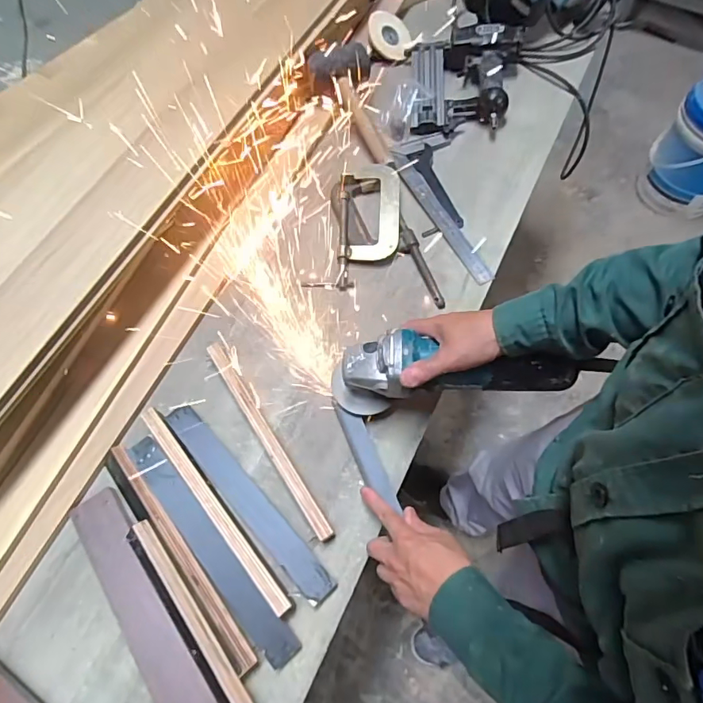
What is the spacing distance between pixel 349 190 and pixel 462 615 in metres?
0.622

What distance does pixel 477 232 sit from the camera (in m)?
0.760

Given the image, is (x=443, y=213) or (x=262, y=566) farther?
(x=443, y=213)

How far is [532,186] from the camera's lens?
2.651 ft

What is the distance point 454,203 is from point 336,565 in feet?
1.871

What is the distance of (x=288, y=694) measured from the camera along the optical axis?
49.8 centimetres

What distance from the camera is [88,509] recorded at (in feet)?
1.852

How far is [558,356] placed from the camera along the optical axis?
0.518m

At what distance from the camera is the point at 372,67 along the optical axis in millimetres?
901

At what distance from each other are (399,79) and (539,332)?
26.53 inches

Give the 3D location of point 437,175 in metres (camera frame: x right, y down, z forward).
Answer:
(0.145, -0.296, 0.804)

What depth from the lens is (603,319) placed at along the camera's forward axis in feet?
1.432

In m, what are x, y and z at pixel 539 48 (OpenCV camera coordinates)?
(0.365, -0.586, 0.924)

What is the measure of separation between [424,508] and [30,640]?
3.062 feet

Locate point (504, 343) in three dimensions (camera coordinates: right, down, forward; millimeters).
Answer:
(156, -9, 489)

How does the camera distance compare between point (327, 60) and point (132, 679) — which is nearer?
point (132, 679)

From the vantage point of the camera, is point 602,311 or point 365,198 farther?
point 365,198

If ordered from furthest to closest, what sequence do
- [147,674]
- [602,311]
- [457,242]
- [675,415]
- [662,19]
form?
1. [662,19]
2. [457,242]
3. [147,674]
4. [602,311]
5. [675,415]

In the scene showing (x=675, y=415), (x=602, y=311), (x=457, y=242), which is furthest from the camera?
(x=457, y=242)

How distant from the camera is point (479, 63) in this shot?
87.0 centimetres

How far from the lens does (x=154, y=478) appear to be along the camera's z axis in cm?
55.6

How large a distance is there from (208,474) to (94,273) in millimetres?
288

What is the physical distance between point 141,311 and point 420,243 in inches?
16.47
